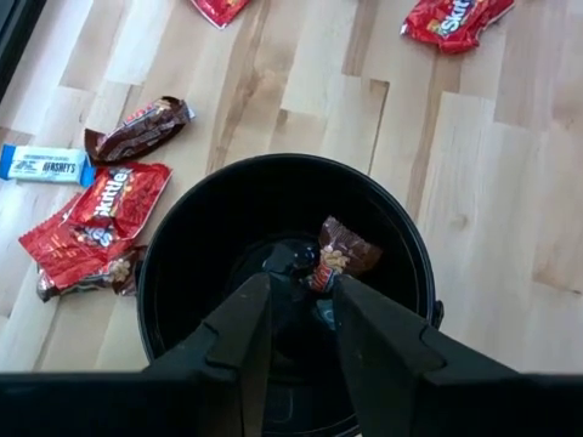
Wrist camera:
- Suppose a robot must pull the dark brown candy near [157, 121], not push it, so it ends up further off-centre in the image. Which side of the dark brown candy near [157, 121] should the gripper hold, right or left?
A: left B: right
- A
- If a vertical crop line were drawn between the dark brown candy near [157, 121] and the round black plastic cup, which side, right or left, should you keep to retain the round black plastic cup?
A: left B: right
- B
- If the wrist camera were rolled a full turn about its viewing axis before the shot, which side of the round black plastic cup would the packet near [351, 255] appear on, left or right?
A: left B: right
- B
- Seen from the wrist camera, if the gripper carried a box over to the packet near [351, 255], which way would the gripper move, left or right?
A: right B: left
- A
